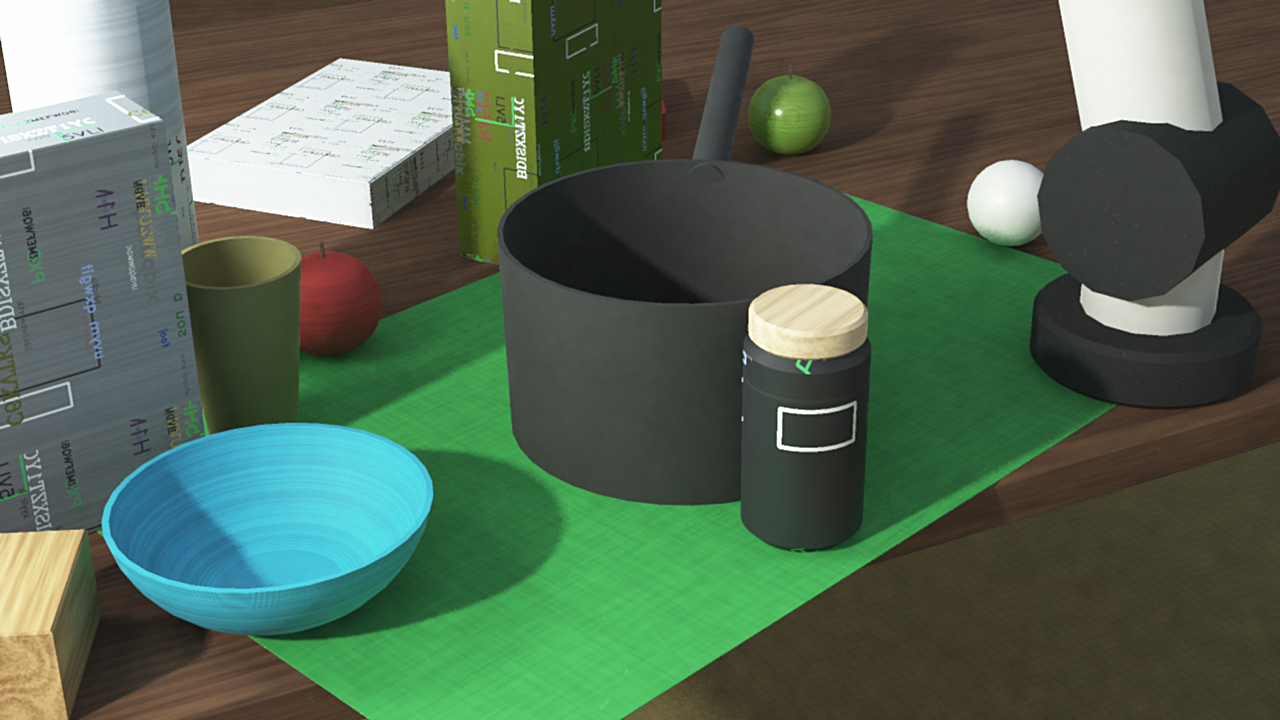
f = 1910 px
Prompt: what depth is the ball at <1006, 203> at
Answer in a sentence.
Response: The depth of the ball at <1006, 203> is 124.4 centimetres.

Prompt: what depth is the pot at <649, 363> at
Answer in a sentence.
Response: The depth of the pot at <649, 363> is 94.8 centimetres.

Prompt: what depth is the spot at <162, 385> at
Answer in a sentence.
Response: The depth of the spot at <162, 385> is 96.1 centimetres.

Prompt: what depth is the spot at <575, 484> at
Answer in a sentence.
Response: The depth of the spot at <575, 484> is 100.3 centimetres.

Prompt: what depth is the spot at <335, 283> at
Answer in a sentence.
Response: The depth of the spot at <335, 283> is 111.0 centimetres.

Prompt: what depth is the bowl at <269, 525> at
Answer in a sentence.
Response: The depth of the bowl at <269, 525> is 95.5 centimetres.

